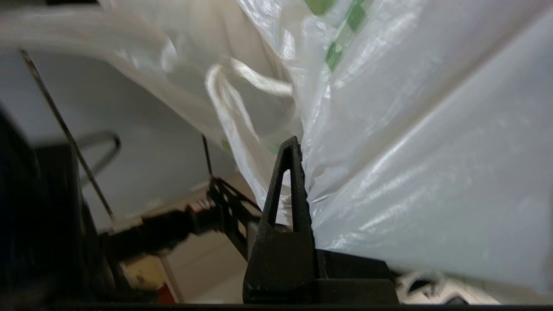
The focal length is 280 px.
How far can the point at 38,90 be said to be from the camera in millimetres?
684

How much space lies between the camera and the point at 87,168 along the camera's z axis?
2.777 ft

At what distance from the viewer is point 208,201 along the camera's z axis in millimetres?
695

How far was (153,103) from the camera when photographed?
866mm

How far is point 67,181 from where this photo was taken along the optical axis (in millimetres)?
187

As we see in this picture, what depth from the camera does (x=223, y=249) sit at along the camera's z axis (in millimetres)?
1422

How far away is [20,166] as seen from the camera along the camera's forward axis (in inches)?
6.06

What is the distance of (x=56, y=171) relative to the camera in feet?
0.613
